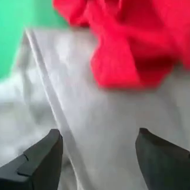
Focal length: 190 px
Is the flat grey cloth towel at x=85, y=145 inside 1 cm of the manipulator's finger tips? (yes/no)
no
